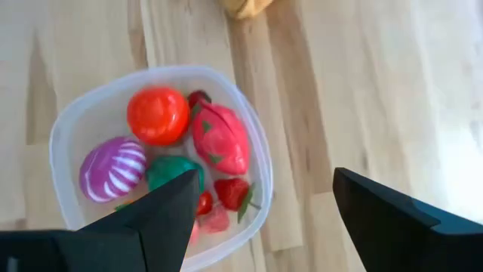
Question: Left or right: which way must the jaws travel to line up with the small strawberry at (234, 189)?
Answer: Should be left.

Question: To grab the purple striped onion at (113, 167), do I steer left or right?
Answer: From what I can see, left.

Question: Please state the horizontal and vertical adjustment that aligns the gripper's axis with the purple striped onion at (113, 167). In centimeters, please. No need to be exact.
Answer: You'd move 11 cm left and 3 cm down.

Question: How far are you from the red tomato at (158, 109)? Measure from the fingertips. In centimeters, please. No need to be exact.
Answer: Roughly 13 cm.

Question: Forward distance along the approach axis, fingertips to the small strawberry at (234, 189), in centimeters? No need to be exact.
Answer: 9 cm from the fingertips.

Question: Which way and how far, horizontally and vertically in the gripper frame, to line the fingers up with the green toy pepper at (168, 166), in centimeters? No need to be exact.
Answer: Go 7 cm left and 4 cm down.

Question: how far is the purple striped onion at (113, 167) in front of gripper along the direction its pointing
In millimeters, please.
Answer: Something like 73 mm.

